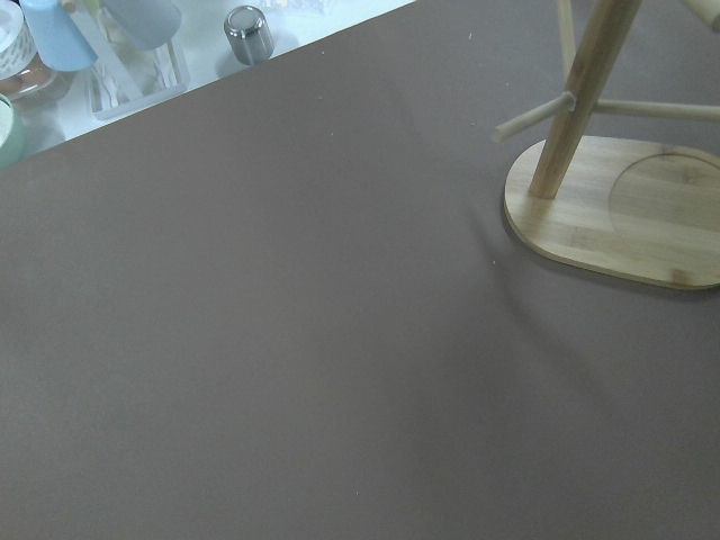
**Question:** Which is farther away in this picture, the spot at (585, 37) or the spot at (350, 188)?
**Answer:** It would be the spot at (350, 188).

**Question:** How far into the scene is the spot at (556, 147), counting from the camera?
**Answer:** 41 centimeters.

**Question:** I need the actual distance from the spot at (350, 188) to the spot at (136, 332), not the on-screen one.
**Answer:** roughly 24 centimeters

